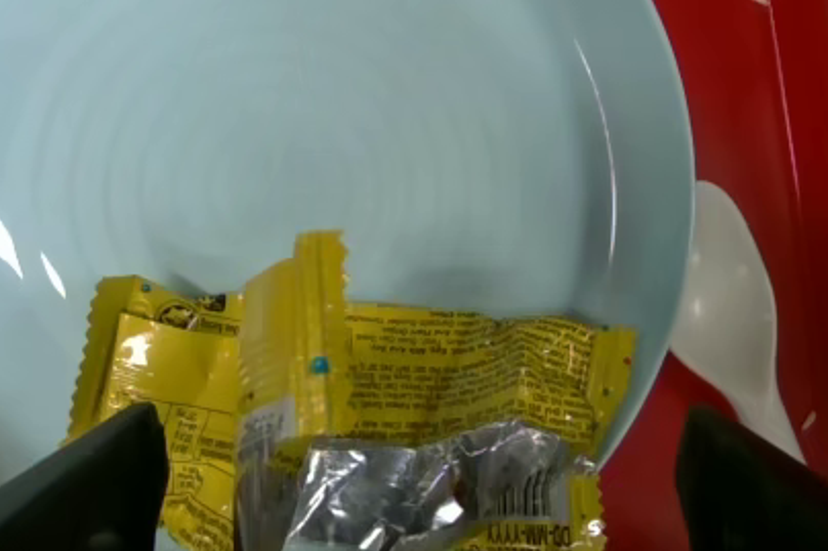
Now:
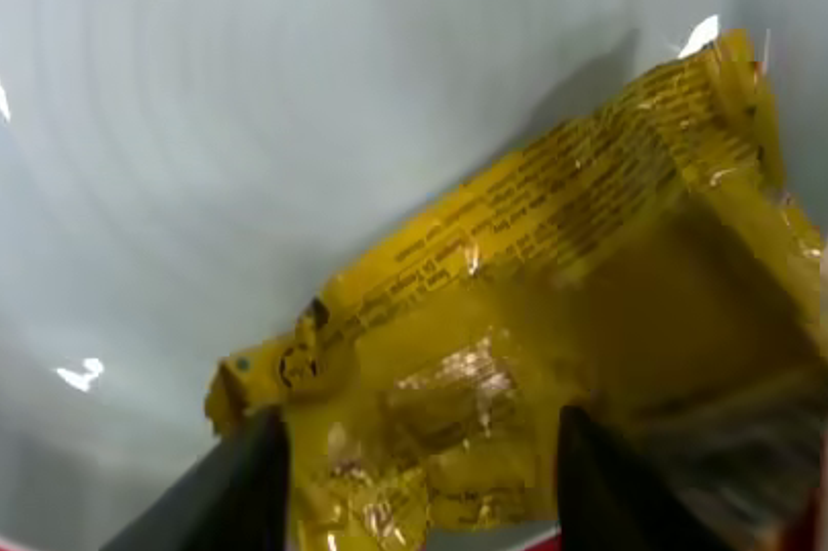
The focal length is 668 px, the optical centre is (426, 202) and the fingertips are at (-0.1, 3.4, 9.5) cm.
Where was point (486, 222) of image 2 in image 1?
[372, 337]
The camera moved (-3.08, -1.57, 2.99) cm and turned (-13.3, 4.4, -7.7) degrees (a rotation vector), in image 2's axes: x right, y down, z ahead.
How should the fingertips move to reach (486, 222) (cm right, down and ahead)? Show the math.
In image 1: (372, 337)
Lens distortion: small
Corrected for the turn = (372, 337) rotated by (13.3, -4.4, 7.7) degrees = (314, 169)
Shift in x = 314 - 486 = -172 px
Pixels from centre = 314 - 426 = -112 px
Depth = (focal length * move right - pixels from centre * move ahead) / shift = (668 * (-3.08) - (-112) * 2.99) / (-172) = (-2057.44 - (-334.88)) / (-172) = -1722.56 / (-172) = 10.0 cm
Right of the camera = (x - centre x) * depth / focal length = (486 - 426) * 10.0 / 668 = 0.9 cm
Down from the camera = (y - centre y) * depth / focal length = (222 - 202) * 10.0 / 668 = 0.3 cm
From the fingertips = (right, down, depth) - fingertips = (0.9, 0.3, 10.0) - (-0.1, 3.4, 9.5) = (1.0, -3.1, 0.5) cm
Between the fingers? no
